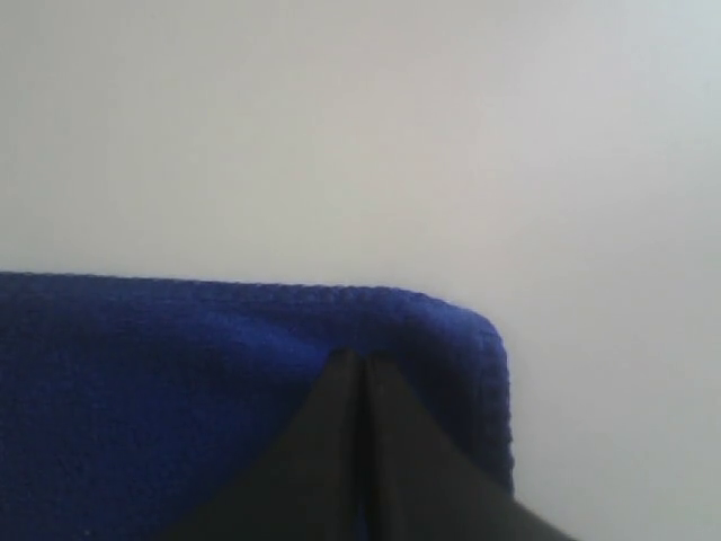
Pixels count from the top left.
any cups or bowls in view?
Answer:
No, none in view.
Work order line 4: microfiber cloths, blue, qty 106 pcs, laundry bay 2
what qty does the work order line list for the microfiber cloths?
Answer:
It lists 106 pcs.
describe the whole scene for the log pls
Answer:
A piece of dark blue fabric with a thick, rounded edge lies on a plain, pale surface. It fills the lower left, with one corner near the middle right. A dark, blurry pointed shape, likely the gripper, comes up from the bottom edge over the fabric.
Please verify whether the lens is less than 6 inches from the towel at <170, 384>. Yes or no?
Answer:
Yes.
